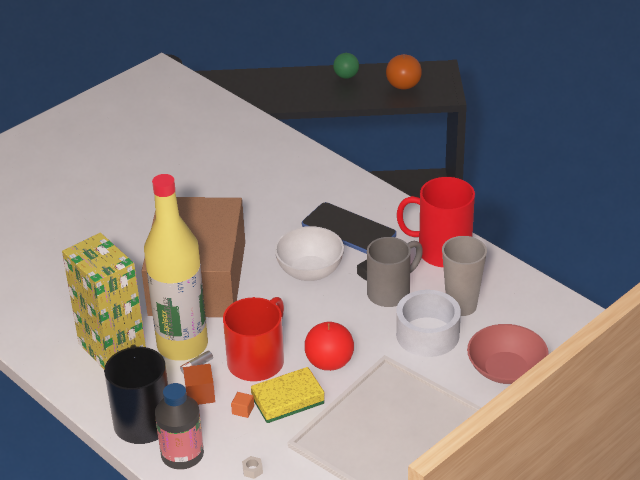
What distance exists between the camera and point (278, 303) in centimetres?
209.5

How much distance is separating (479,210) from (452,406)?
189.8 cm

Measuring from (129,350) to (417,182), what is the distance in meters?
1.574

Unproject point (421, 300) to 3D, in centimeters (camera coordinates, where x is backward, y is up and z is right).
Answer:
(-213.4, -9.0, 15.1)

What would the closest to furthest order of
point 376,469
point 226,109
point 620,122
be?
point 376,469, point 226,109, point 620,122

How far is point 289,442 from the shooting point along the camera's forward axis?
195.6 cm

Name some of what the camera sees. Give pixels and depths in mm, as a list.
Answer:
- battery (198, 360): 2079 mm
- tray (381, 424): 1987 mm

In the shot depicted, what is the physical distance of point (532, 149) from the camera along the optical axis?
13.368 feet

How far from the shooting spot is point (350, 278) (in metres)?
2.230

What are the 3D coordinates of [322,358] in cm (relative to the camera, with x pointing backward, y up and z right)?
(-203.6, -16.8, 0.4)

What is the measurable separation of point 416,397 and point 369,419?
79 mm

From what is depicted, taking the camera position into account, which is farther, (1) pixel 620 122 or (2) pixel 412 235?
(1) pixel 620 122

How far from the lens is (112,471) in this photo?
3183 mm

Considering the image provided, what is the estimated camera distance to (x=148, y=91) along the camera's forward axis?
2.649m

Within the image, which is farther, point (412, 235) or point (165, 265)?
point (412, 235)

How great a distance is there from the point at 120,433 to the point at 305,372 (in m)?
0.273

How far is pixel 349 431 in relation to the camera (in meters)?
1.978

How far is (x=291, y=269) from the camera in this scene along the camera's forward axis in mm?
2188
